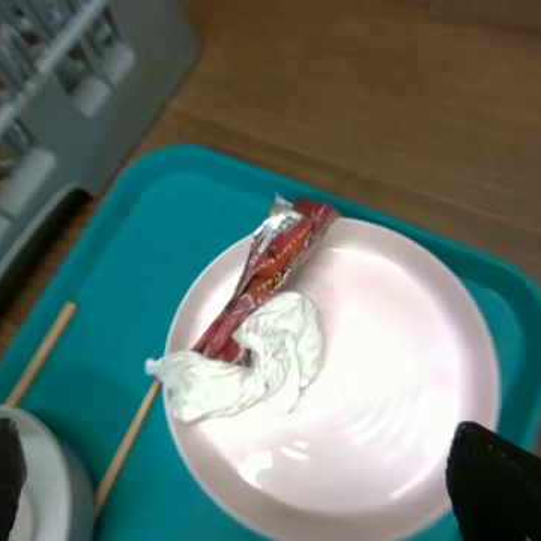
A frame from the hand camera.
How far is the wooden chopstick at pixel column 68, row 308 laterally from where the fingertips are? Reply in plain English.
Best guess: 117 millimetres left.
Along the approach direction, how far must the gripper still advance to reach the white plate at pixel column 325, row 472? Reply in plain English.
About 129 millimetres, forward only.
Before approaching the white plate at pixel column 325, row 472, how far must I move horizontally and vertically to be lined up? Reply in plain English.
Move 51 millimetres right and 146 millimetres down to align with the white plate at pixel column 325, row 472.
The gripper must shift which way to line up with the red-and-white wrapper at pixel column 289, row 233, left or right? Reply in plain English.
That's right.
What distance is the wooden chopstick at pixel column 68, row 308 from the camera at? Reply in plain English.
Roughly 342 millimetres from the viewpoint.
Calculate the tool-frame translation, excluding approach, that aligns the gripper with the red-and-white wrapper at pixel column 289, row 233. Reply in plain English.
In the gripper's own frame, pointing the fingers straight at the red-and-white wrapper at pixel column 289, row 233 calls for a shift of 31 millimetres right and 28 millimetres down.
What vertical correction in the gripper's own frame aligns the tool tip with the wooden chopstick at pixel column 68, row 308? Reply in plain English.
For the arm to point straight at the wooden chopstick at pixel column 68, row 308, its up/down shift in the gripper's frame is 97 millimetres down.
